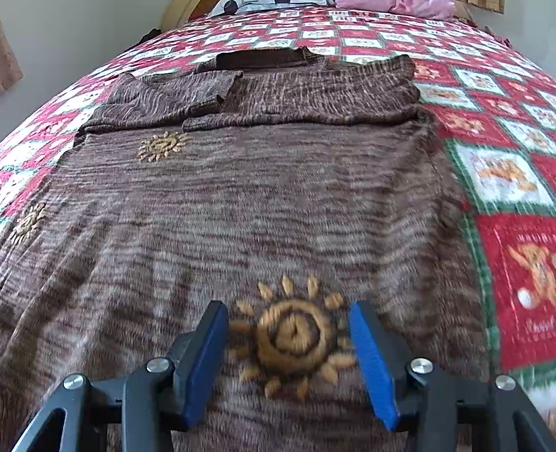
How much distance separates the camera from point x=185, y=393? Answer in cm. 6.2
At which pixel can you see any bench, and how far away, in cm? no bench in this image
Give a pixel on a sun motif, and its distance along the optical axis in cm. x=292, y=336, 12.0 centimetres
